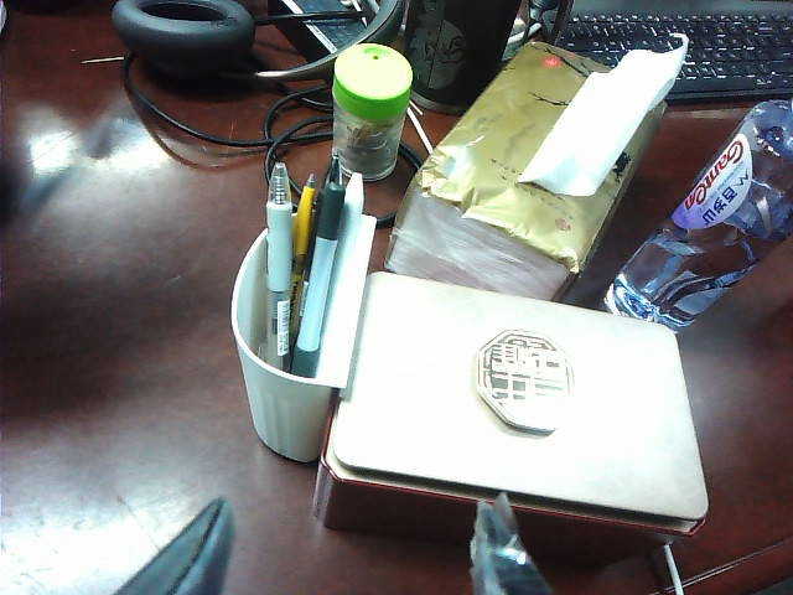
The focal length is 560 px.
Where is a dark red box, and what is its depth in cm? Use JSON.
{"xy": [521, 415], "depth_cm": 22.7}
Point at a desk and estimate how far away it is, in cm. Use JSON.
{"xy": [112, 373], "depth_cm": 30.7}
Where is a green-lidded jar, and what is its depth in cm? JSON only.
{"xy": [371, 109], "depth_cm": 35.7}
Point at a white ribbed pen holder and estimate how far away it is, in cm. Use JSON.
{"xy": [285, 377], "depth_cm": 21.5}
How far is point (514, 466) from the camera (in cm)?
22.1
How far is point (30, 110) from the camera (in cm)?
40.1
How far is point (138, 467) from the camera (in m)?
0.283
